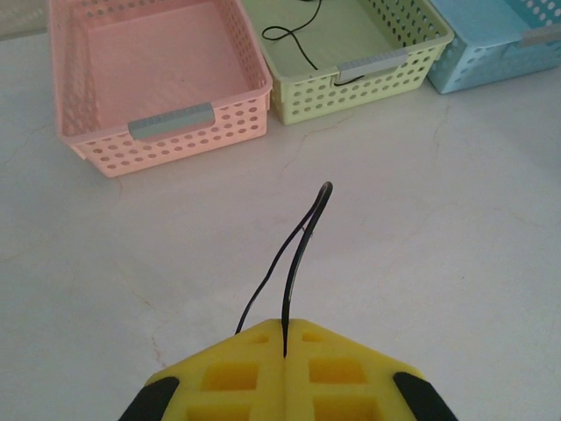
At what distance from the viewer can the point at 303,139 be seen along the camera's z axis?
1.356ft

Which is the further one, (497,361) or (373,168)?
(373,168)

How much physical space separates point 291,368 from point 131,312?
0.304 meters

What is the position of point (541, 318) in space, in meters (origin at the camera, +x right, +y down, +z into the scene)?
(0.245, 0.103, 0.322)

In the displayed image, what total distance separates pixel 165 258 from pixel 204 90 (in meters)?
0.222

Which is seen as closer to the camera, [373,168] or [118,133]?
[118,133]

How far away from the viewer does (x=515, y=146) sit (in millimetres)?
409

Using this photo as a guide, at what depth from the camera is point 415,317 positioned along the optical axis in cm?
32.2

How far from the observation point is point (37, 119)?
0.428 metres

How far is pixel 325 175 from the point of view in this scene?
0.391m

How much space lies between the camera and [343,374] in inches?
2.84

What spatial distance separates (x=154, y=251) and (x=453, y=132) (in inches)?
14.68

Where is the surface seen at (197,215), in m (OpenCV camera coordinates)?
(-0.089, 0.006, 0.370)

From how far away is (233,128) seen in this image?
378 mm

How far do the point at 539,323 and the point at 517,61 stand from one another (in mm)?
309

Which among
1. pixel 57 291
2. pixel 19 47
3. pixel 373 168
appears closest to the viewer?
pixel 57 291

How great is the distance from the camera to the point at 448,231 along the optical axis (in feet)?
1.186

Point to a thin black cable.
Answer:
(302, 246)
